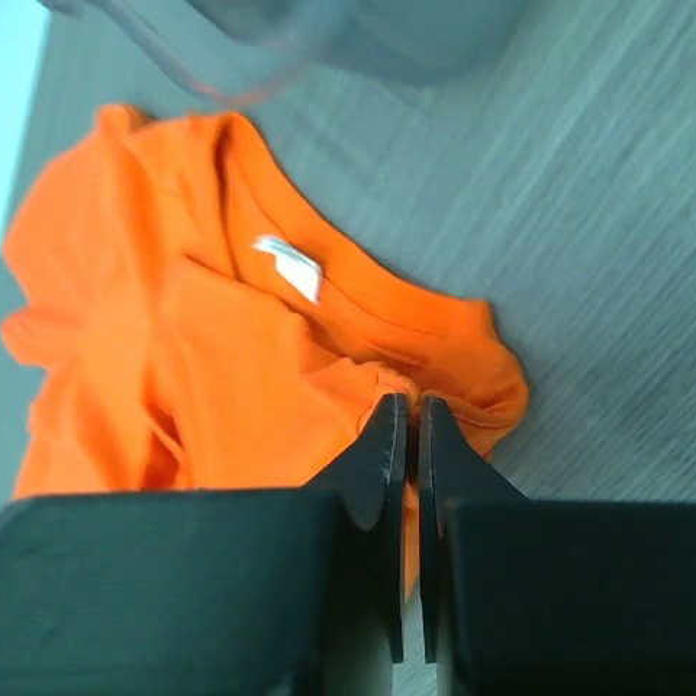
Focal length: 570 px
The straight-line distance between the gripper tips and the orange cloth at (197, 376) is 151 mm.
